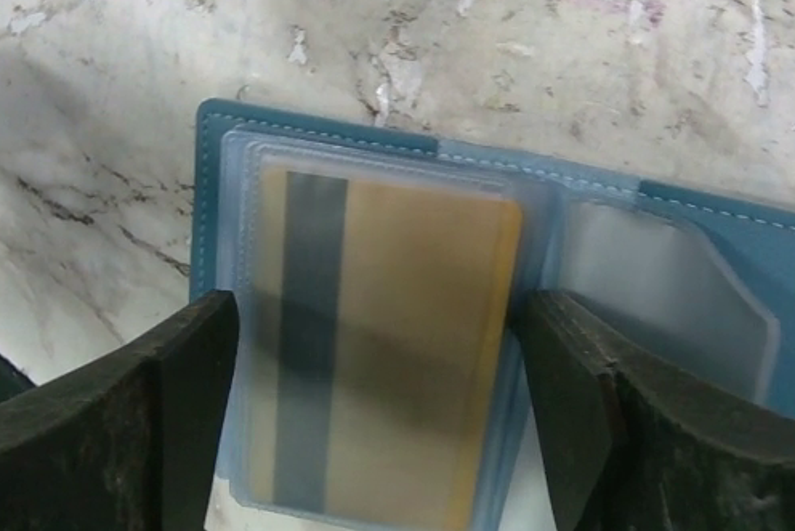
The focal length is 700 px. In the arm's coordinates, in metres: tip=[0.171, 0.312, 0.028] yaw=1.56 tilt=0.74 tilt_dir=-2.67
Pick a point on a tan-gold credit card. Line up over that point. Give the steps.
Tan-gold credit card: pixel (382, 254)
Where the gripper would land: (382, 303)
Error right in the image ~ 0.002 m
Error up in the image ~ 0.012 m
Image right, in the arm's axes = (cos(yaw), sin(yaw)) = (cos(1.56), sin(1.56)) = (0.011, 1.000)
Image up, in the arm's axes = (-sin(yaw), cos(yaw)) = (-1.000, 0.011)
Move = error right * image right + error up * image up = 0.002 * (0.011, 1.000) + 0.012 * (-1.000, 0.011) = (-0.012, 0.002) m
Target = tip + move = (0.171, 0.312) + (-0.012, 0.002) = (0.159, 0.314) m
Length of the move = sqrt((-0.012)**2 + 0.002**2) = 0.012 m
Lined up already (within 0.02 m)? 0.012 < 0.02, so yes
